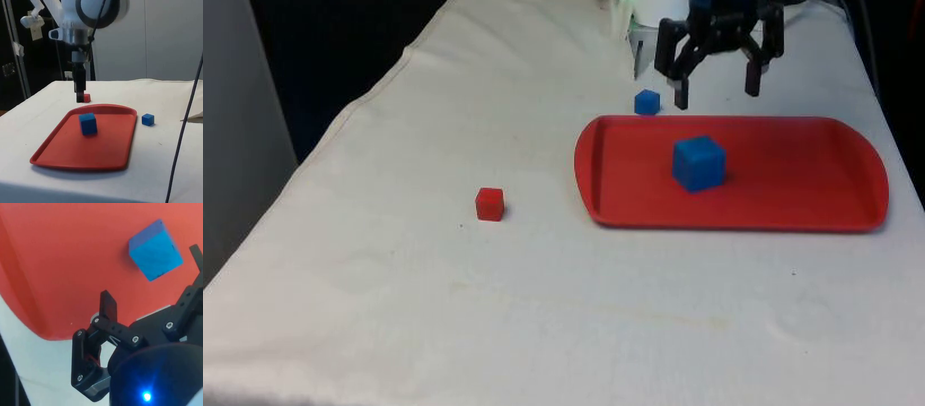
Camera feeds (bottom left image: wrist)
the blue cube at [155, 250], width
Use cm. 5.2 cm
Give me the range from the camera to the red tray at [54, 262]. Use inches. 14.7 in
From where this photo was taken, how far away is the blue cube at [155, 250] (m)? 0.304 m
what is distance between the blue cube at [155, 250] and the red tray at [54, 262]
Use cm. 15.3 cm
